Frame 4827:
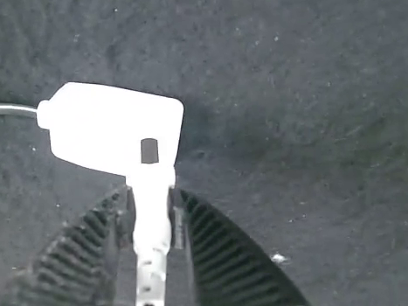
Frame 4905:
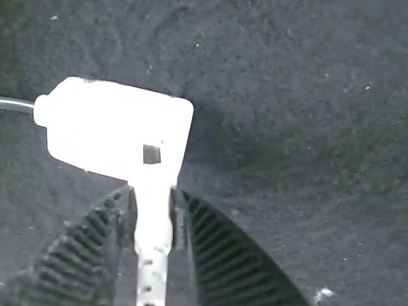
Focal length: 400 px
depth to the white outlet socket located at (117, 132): 0.14 m
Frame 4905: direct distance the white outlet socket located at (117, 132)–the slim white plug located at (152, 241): 0.04 m
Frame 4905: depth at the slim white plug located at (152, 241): 0.13 m
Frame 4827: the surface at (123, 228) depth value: 0.12 m
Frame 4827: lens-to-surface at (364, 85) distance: 0.15 m
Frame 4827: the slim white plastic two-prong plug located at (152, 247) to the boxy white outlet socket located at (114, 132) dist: 0.05 m
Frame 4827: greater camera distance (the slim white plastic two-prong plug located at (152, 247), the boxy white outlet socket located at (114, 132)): the boxy white outlet socket
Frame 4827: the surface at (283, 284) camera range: 0.09 m
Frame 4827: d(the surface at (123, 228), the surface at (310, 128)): 0.09 m
